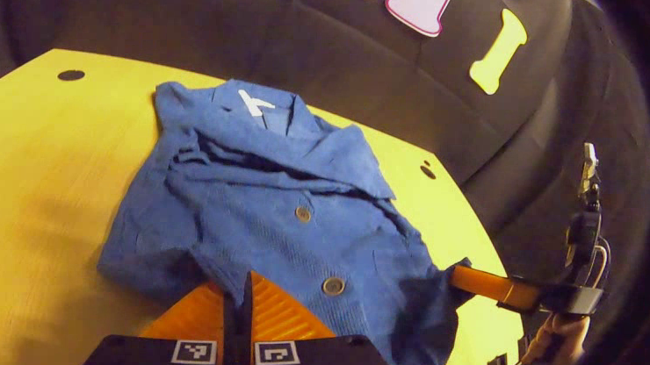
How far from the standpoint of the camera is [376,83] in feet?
2.09

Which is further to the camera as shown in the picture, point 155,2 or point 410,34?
point 410,34

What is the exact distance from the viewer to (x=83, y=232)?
0.16m

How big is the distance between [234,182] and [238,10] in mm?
427

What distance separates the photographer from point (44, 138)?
0.647 ft

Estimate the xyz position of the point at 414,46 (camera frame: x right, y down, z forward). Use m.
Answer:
(0.233, -0.343, 0.564)

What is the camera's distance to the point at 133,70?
1.389 feet

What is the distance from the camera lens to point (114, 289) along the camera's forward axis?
0.490ft

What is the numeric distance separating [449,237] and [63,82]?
2.472ft

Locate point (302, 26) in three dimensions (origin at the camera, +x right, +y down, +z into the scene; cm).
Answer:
(-2.1, -36.2, 50.0)

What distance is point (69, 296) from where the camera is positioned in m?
0.12

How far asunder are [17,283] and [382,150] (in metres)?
0.68

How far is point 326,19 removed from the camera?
493 mm

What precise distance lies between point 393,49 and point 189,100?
0.47 m

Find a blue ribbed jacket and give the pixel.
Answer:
[281, 225]

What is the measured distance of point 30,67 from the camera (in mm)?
258

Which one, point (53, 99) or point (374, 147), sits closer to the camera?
point (53, 99)

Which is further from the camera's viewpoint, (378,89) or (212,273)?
(378,89)
